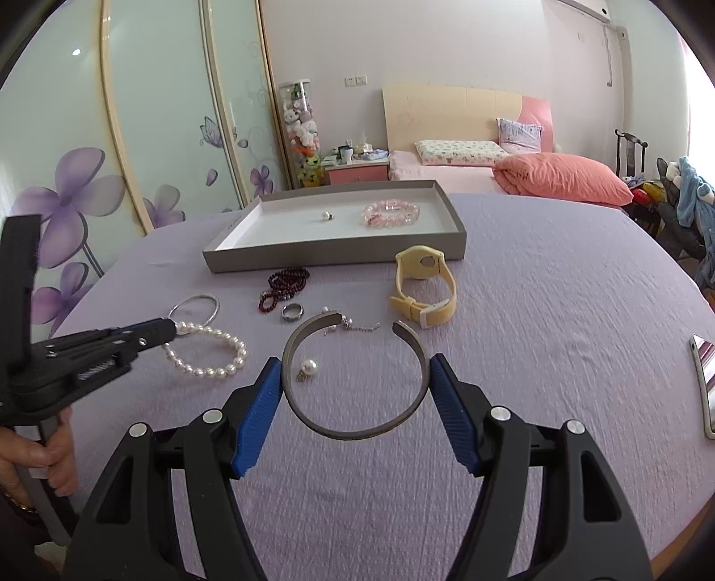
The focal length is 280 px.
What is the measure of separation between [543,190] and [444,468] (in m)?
1.260

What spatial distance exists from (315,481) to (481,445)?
4.78 inches

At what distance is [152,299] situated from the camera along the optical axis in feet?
1.033

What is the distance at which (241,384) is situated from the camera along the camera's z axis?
0.200 metres

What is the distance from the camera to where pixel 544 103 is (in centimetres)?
155.1

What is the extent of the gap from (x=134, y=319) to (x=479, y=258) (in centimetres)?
45.3

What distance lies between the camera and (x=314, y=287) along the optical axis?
291 millimetres

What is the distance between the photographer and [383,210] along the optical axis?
0.421 meters

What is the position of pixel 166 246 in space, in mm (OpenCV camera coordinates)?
(-392, -89, 463)

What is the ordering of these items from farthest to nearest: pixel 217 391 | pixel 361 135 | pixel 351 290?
pixel 361 135 > pixel 351 290 > pixel 217 391

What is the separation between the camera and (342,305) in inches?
10.34

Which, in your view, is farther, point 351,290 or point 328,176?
point 328,176

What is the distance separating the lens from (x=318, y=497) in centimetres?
12.9

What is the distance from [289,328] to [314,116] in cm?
228.1

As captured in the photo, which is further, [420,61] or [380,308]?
[420,61]

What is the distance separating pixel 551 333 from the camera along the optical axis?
0.199m

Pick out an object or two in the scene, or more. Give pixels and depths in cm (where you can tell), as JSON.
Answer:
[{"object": "grey tray", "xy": [339, 255], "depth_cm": 30.7}, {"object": "phone", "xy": [705, 380]}, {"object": "dark metal cuff bangle", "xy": [353, 428]}, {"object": "yellow watch", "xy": [422, 285], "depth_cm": 27.2}, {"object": "pink bead bracelet", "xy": [391, 212]}, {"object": "small ring", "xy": [327, 216]}]

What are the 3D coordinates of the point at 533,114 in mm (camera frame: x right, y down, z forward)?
(1501, -1493, 1629)
